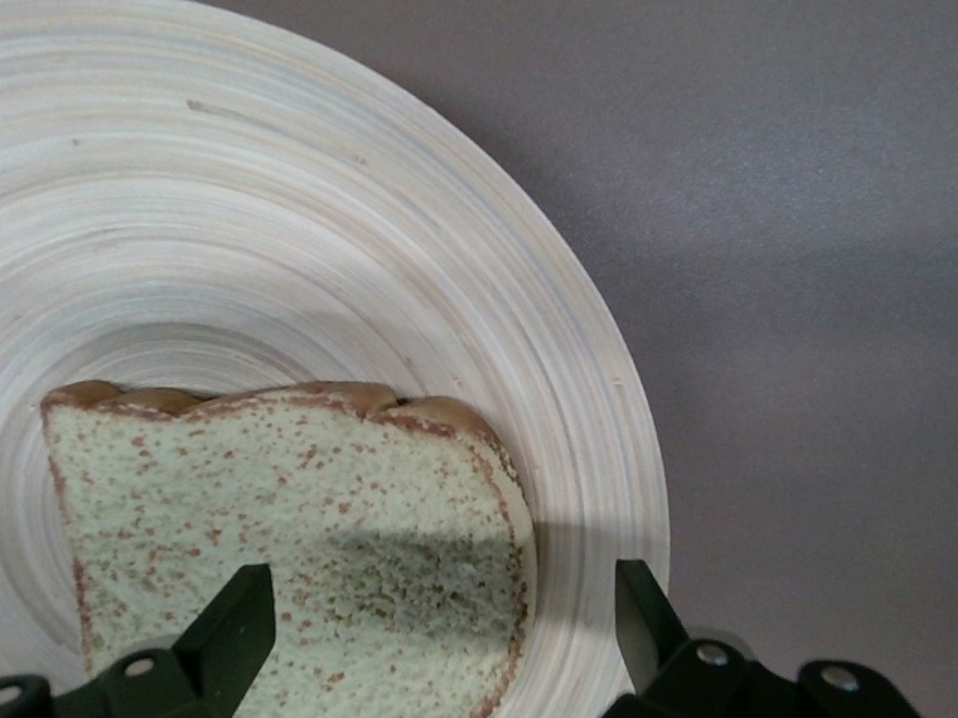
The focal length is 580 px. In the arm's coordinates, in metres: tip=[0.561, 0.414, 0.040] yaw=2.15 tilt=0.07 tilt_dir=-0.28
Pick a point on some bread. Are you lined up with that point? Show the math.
Bread: at (380, 504)
Going straight down, the gripper lands at: (446, 560)
Error right in the image ≈ -0.019 m
Error up in the image ≈ 0.017 m
Image right, in the arm's axes = (cos(yaw), sin(yaw)) = (cos(2.15), sin(2.15)) = (-0.547, 0.837)
Image up, in the arm's axes = (-sin(yaw), cos(yaw)) = (-0.837, -0.547)
Move = error right × image right + error up × image up = -0.019 × (-0.547, 0.837) + 0.017 × (-0.837, -0.547) = (-0.004, -0.025) m
Target = tip + move = (0.561, 0.414) + (-0.004, -0.025) = (0.557, 0.389) m
Distance to move = √((-0.004)² + (-0.025)²) = 0.025 m
Lined up (within 0.02 m)? 0.025 ≥ 0.02, so no
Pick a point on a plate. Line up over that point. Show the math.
Plate: at (237, 213)
Going straight down, the gripper lands at: (446, 560)
Error right in the image ≈ -0.054 m
Error up in the image ≈ 0.100 m
Image right, in the arm's axes = (cos(yaw), sin(yaw)) = (cos(2.15), sin(2.15)) = (-0.547, 0.837)
Image up, in the arm's axes = (-sin(yaw), cos(yaw)) = (-0.837, -0.547)
Move = error right × image right + error up × image up = -0.054 × (-0.547, 0.837) + 0.100 × (-0.837, -0.547) = (-0.054, -0.100) m
Target = tip + move = (0.561, 0.414) + (-0.054, -0.100) = (0.507, 0.314) m
Distance to move = √((-0.054)² + (-0.100)²) = 0.114 m
Already lined up (within 0.02 m)? 0.114 ≥ 0.02, so no
